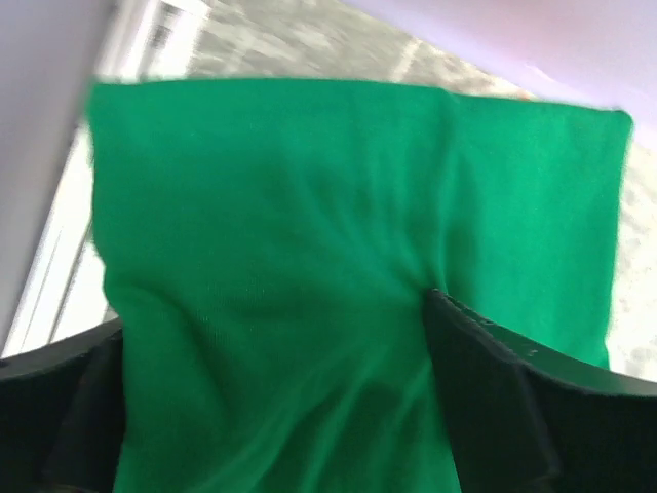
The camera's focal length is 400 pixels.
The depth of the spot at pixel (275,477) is 12.3 centimetres.
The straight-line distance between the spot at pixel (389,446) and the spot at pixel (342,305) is 5.1 centimetres.
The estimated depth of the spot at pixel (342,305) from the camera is 13.1 centimetres.
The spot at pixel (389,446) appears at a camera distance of 13.5 centimetres.
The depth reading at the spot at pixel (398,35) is 23.2 centimetres.
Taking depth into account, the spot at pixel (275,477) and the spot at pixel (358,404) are 3.4 centimetres apart.
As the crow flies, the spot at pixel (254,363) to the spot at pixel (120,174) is 6.8 centimetres.
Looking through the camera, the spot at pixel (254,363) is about 12.0 centimetres away.
